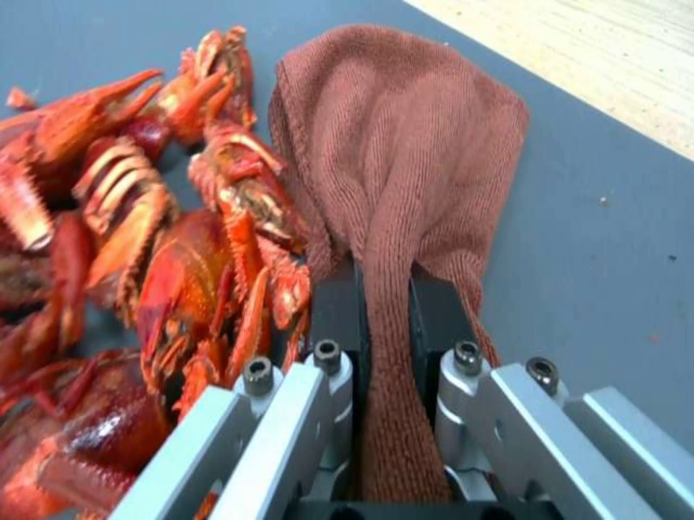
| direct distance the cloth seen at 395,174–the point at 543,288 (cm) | 9 |
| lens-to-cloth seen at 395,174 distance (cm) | 14 |
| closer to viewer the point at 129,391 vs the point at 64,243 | point at 129,391 |
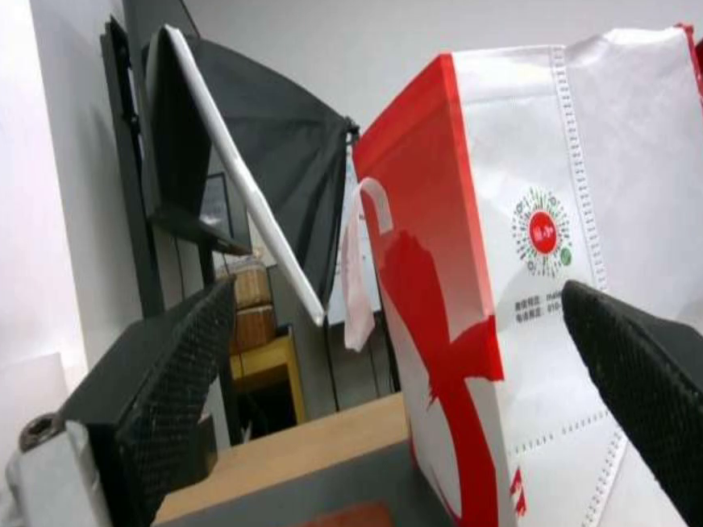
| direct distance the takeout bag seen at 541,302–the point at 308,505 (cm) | 43 |
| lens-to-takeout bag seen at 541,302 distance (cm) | 29 |
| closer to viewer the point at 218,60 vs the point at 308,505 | point at 308,505 |
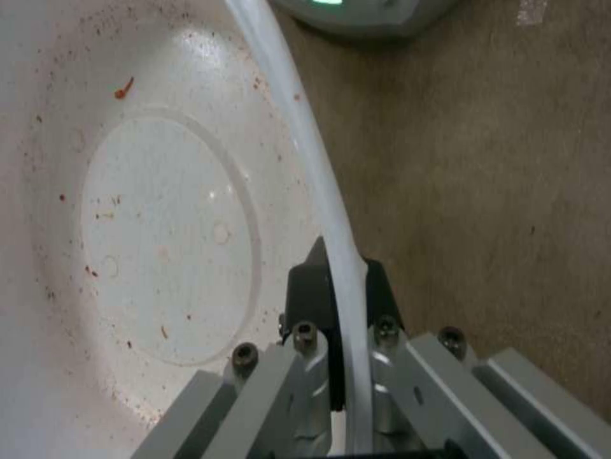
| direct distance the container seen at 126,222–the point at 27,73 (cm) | 7 |
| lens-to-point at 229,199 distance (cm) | 16 |
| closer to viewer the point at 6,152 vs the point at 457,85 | point at 6,152 |
